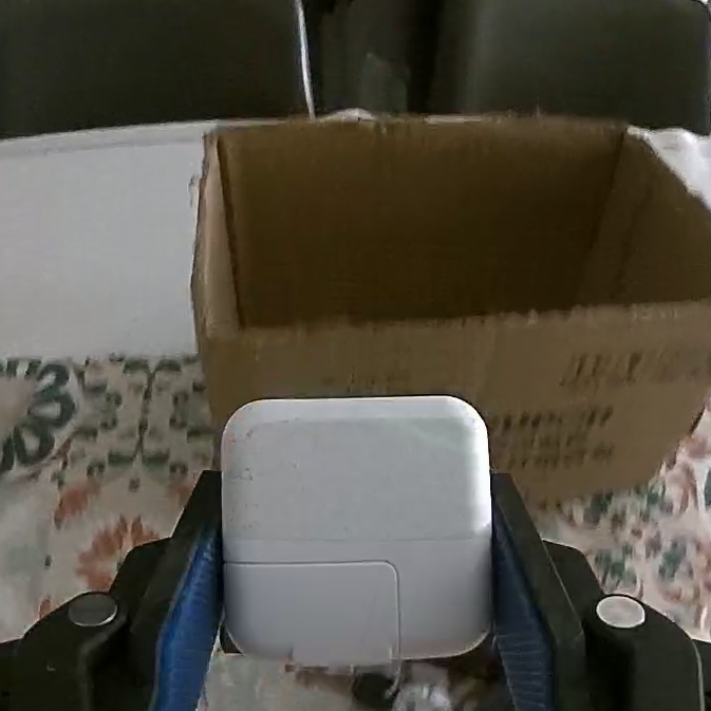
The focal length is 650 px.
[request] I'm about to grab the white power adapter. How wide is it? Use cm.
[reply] Somewhere near 4.1 centimeters.
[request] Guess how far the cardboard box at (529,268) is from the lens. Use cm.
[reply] Approximately 39.5 centimeters.
